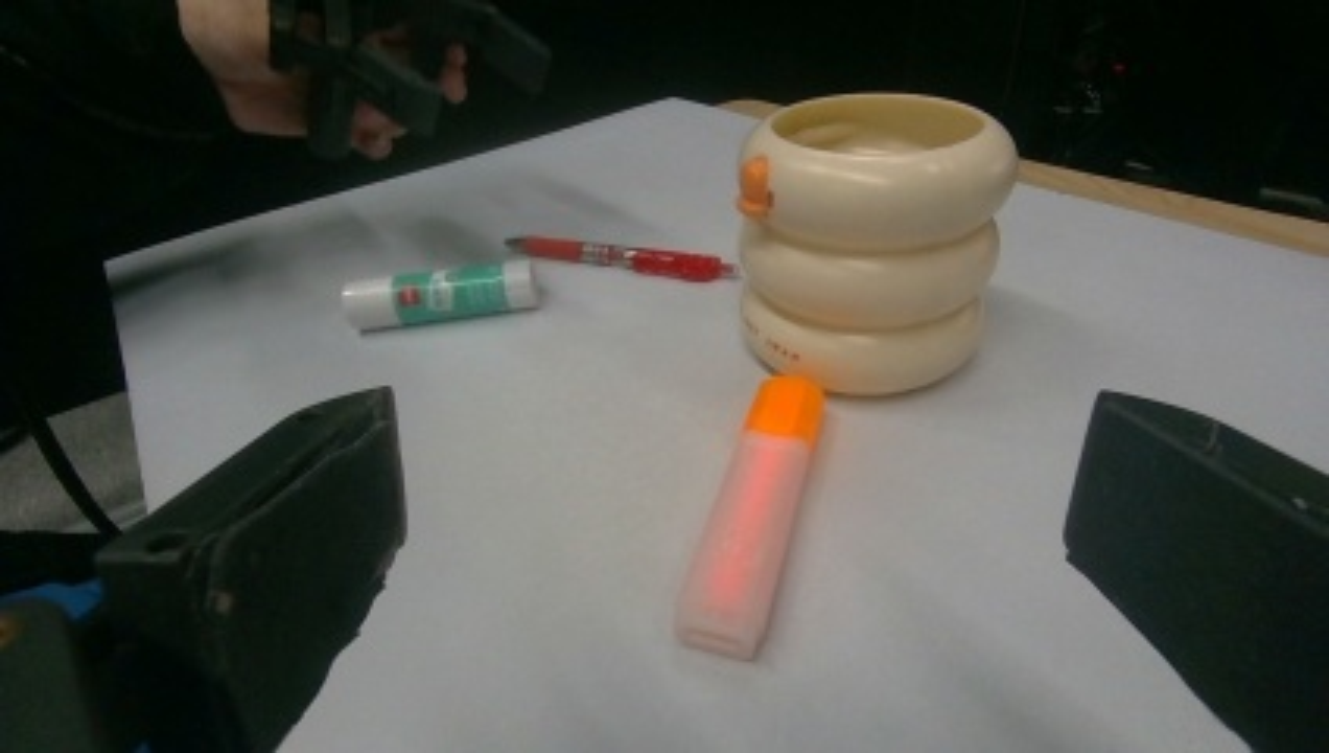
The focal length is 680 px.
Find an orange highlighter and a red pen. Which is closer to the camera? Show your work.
Orange highlighter: at (753, 506), depth: about 21.6 cm
Red pen: at (625, 255), depth: about 38.7 cm
Depths: 21.6 < 38.7
Closer: orange highlighter
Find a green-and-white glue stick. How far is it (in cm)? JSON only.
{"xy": [440, 293], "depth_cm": 34.5}
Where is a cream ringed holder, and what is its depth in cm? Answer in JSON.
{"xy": [872, 236], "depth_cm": 23.2}
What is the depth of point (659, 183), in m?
0.497
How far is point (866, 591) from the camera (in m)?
0.205
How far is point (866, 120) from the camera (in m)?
0.295
